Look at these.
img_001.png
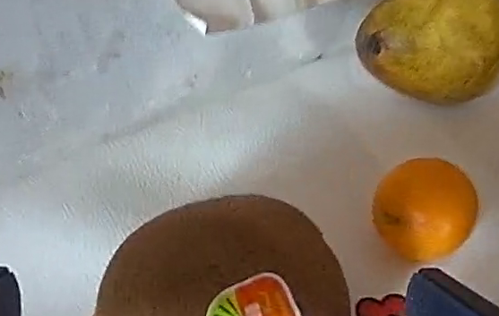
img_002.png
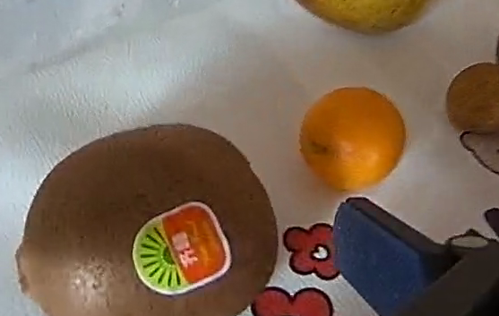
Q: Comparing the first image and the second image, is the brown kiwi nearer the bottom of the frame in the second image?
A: No
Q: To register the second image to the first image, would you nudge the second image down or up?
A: Down
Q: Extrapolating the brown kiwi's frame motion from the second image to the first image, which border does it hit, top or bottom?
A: Bottom
